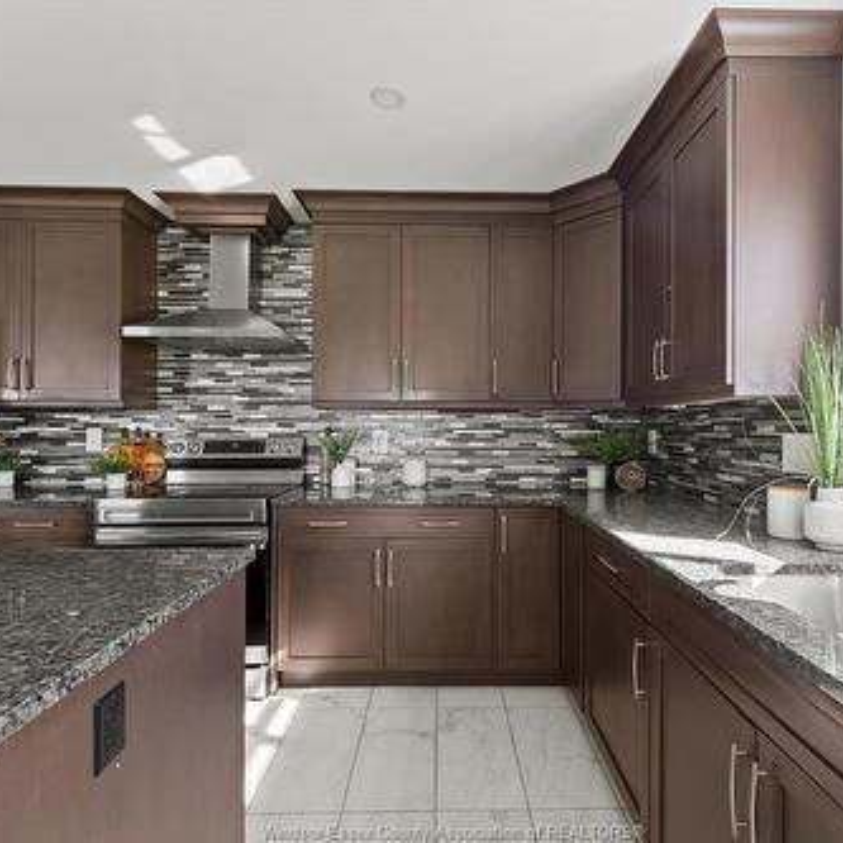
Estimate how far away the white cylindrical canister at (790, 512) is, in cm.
183.0
